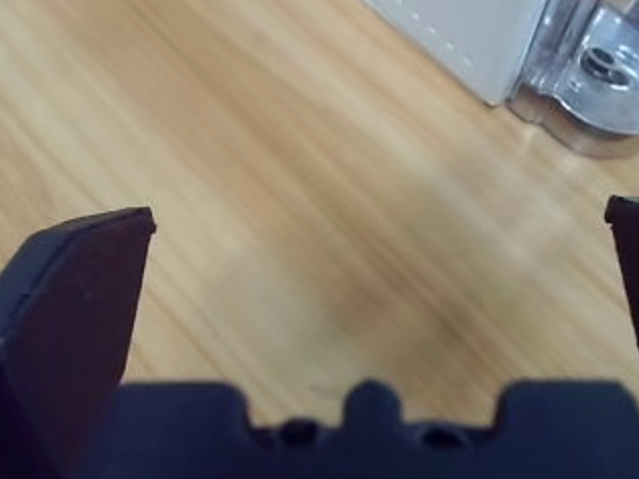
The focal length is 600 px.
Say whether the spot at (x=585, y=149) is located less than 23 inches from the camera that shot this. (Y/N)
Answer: Y
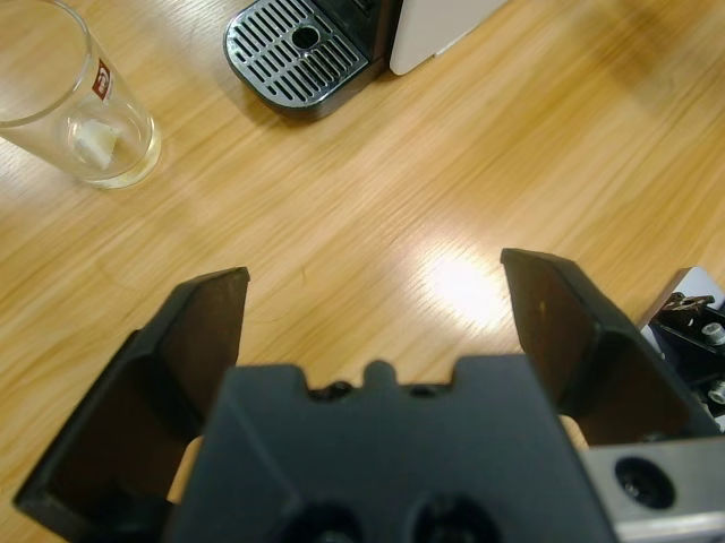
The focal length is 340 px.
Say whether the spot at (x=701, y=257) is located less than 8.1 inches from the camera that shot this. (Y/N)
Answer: N
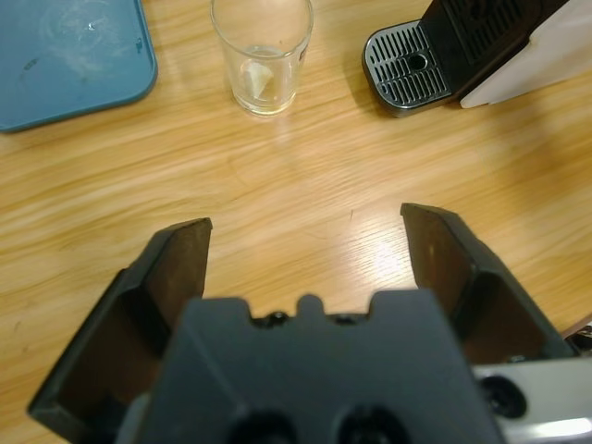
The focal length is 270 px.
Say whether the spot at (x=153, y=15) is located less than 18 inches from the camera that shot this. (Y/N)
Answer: Y
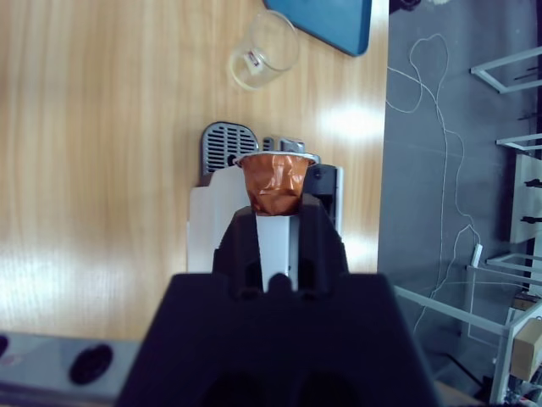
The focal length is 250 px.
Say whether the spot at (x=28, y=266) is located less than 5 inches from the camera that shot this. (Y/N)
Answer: N
